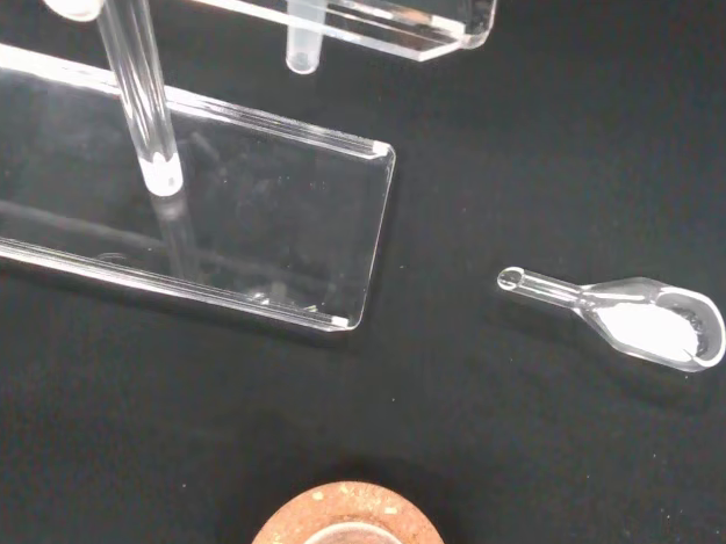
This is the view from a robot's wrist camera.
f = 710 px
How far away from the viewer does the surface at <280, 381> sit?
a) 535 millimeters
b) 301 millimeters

b

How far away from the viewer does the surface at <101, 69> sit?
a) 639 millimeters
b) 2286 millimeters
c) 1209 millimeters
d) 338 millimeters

d

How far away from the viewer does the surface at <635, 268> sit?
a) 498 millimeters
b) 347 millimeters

b

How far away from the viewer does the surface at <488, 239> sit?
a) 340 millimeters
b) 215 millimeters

a

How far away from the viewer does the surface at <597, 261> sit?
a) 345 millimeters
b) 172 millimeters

a

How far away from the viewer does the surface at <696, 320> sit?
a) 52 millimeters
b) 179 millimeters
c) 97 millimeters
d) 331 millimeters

d

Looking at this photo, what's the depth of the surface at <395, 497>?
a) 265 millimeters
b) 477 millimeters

a

